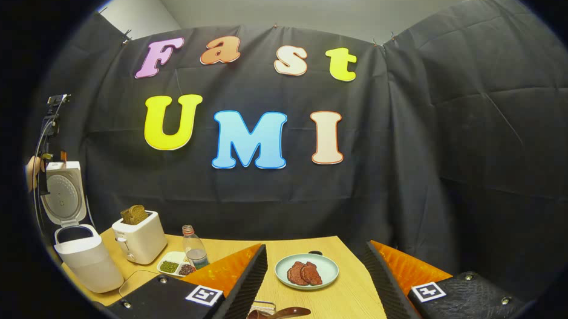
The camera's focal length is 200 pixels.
nearer of the plate at (307, 271) and the surface at (203, 142):
The plate at (307, 271)
the bottle at (195, 248) camera distance:
42.8 centimetres
distance the plate at (307, 271) to the bottle at (195, 248):
33.2 centimetres
